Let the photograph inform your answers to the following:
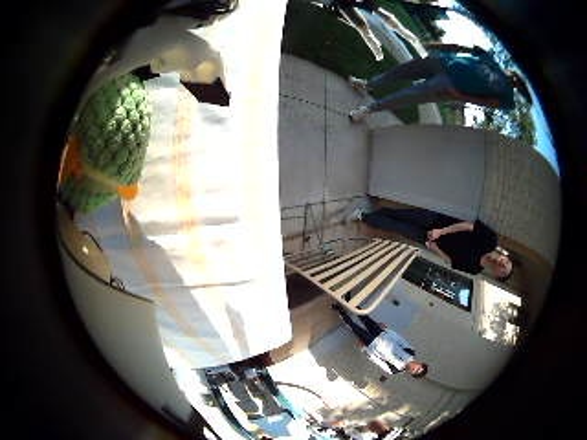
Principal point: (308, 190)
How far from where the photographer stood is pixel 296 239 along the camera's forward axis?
1.129 metres

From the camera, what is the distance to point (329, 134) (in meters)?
1.094

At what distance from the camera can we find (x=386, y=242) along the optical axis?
57.9cm

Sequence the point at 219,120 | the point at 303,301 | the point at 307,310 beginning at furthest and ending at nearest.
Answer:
the point at 307,310, the point at 303,301, the point at 219,120

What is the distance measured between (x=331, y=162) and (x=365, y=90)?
3.288ft

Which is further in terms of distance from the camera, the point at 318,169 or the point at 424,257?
the point at 424,257

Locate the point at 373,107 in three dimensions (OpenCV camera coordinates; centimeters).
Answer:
(61.3, -88.2, 101.5)

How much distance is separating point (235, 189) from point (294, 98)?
106.2 centimetres

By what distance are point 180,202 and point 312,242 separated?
1.208m

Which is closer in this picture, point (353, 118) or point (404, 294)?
point (353, 118)

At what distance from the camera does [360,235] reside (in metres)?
1.681

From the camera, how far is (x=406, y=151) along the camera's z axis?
3.636 feet

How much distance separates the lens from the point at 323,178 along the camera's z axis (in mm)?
1158

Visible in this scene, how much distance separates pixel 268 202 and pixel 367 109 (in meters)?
1.410

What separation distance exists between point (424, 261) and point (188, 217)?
6.266 metres

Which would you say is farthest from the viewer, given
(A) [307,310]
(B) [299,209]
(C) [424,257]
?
(C) [424,257]

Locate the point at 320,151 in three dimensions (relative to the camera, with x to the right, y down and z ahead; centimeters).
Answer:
(11.6, -43.0, 108.0)

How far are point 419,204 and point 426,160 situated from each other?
1.356 feet

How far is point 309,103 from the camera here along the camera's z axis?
0.927 m

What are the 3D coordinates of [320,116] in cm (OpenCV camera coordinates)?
(11.6, -71.6, 100.8)

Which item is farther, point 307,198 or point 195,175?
point 307,198

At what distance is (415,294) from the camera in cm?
263.6

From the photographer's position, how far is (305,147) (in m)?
1.001
